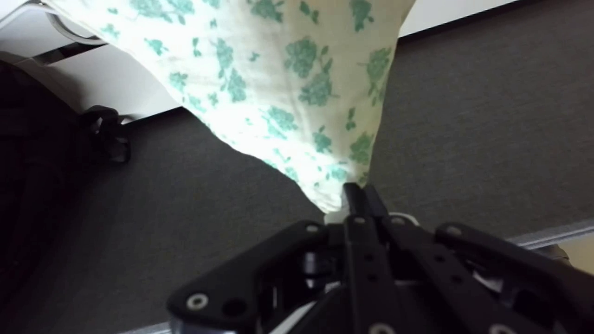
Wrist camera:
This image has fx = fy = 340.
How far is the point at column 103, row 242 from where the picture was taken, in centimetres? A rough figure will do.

Around 54 centimetres.

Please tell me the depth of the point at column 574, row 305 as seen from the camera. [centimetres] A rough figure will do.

Around 9 centimetres.

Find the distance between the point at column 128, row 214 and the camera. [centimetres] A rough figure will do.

Around 56 centimetres.

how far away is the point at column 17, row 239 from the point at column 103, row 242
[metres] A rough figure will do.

Around 0.12 metres.

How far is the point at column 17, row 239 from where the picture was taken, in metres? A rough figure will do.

Around 0.44 metres.

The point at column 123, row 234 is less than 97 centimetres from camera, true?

Yes.

